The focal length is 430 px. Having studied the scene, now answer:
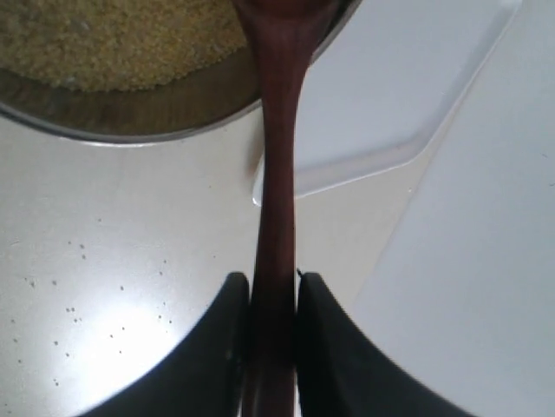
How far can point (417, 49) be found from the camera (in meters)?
0.337

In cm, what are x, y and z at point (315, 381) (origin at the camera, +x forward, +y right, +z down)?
(8.2, 0.8, 3.7)

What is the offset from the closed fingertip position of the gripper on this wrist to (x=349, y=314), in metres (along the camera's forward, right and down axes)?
(0.751, 0.151, 0.219)

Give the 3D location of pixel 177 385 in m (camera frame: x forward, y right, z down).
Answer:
(0.067, -0.015, 0.030)

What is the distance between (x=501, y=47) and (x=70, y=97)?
0.443m

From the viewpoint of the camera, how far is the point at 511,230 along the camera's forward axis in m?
0.505

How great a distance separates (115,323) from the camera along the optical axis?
31.1 centimetres

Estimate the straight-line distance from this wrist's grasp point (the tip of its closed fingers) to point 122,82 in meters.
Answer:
0.079

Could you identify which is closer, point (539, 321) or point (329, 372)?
point (329, 372)

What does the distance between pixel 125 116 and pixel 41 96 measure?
0.91 inches

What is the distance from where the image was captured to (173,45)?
0.439 ft

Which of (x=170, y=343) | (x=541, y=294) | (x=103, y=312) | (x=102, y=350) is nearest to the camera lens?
(x=103, y=312)

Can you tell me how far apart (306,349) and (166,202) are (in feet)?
0.597

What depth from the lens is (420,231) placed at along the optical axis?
2.063 feet

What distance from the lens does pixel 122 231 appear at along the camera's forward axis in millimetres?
249

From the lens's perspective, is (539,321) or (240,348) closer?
(240,348)

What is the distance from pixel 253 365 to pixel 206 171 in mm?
179

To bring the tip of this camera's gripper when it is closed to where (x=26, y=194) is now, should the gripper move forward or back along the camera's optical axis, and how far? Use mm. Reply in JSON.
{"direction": "forward", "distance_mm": 71}

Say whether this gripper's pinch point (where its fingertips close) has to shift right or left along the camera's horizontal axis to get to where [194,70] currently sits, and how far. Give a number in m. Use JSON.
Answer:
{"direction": "left", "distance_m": 0.027}

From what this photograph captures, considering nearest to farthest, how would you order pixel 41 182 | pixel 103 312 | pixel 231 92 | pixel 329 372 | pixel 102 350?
pixel 329 372, pixel 231 92, pixel 41 182, pixel 103 312, pixel 102 350

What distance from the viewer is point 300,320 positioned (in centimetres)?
10.2

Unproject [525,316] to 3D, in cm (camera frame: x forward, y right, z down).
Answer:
(53.2, 30.7, 15.5)

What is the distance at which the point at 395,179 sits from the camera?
20.13 inches

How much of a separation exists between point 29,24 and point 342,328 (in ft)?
0.327

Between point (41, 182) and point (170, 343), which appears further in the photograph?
point (170, 343)

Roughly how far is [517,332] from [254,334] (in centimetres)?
56.9

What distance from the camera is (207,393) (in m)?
0.064
